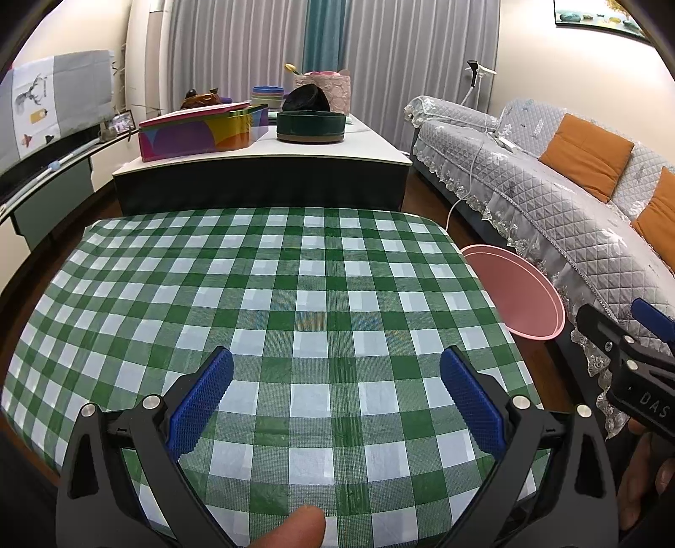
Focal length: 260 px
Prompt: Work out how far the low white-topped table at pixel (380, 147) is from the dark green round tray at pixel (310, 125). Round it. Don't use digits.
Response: fifteen centimetres

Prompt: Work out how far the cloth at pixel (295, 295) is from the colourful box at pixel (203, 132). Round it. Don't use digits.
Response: thirty-five centimetres

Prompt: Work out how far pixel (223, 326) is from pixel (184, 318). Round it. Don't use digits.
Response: five centimetres

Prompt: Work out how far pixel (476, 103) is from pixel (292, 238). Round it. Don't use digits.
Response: two hundred thirty-three centimetres

